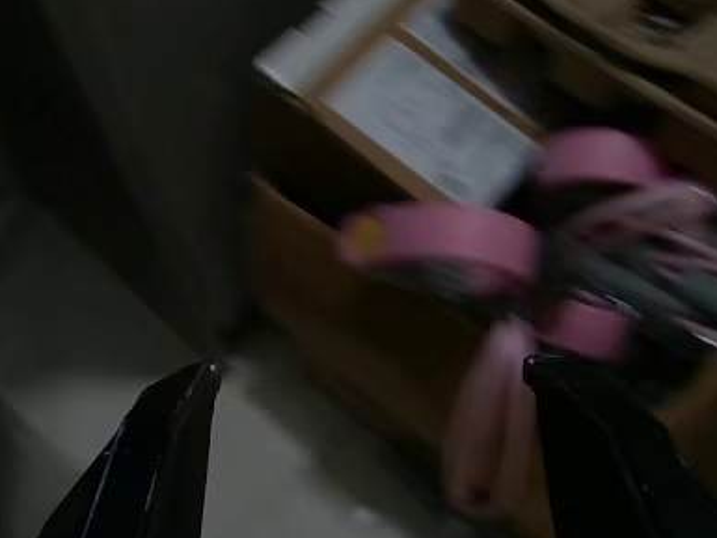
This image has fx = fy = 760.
1. i need the depth for point [425, 164]
Give it in inches.
26.2
2. Point [272, 380] vs point [349, 140], which is nearer the lens?
point [349, 140]
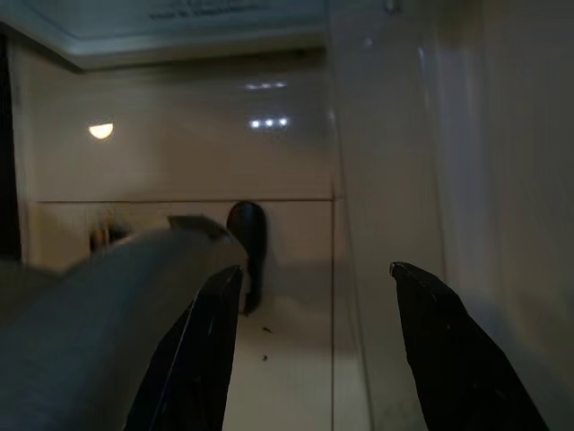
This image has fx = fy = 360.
3. i need the depth for point [443, 343]
Give it in inches.
3.1
4. Point [210, 303] vs point [322, 385], which is nearer the lens?
point [210, 303]
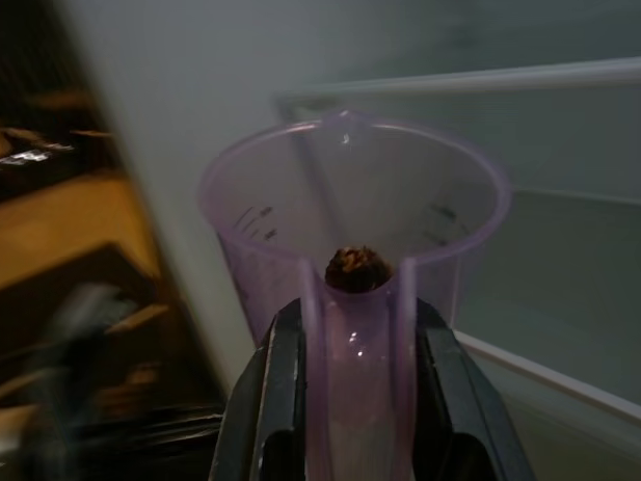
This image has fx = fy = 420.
5. i need the depth for point [517, 73]
Give it in inches.
7.4
6. Point [314, 67] vs point [217, 41], which is nearer the lens?
point [217, 41]
